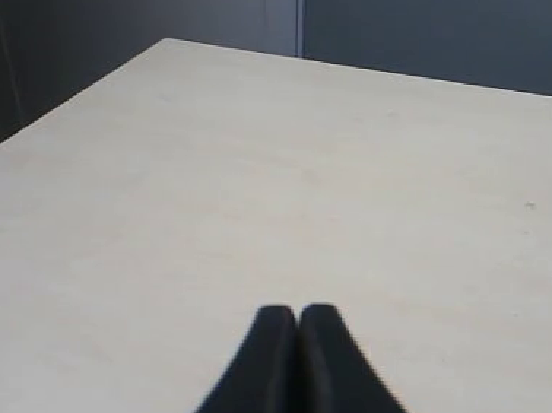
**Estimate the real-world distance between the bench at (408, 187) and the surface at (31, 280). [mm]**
275

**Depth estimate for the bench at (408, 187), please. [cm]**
54.4

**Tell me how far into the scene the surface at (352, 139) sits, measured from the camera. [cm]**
60.9

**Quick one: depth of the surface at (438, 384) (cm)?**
37.8

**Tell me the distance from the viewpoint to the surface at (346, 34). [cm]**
106.0

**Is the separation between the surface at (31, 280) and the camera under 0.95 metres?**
yes

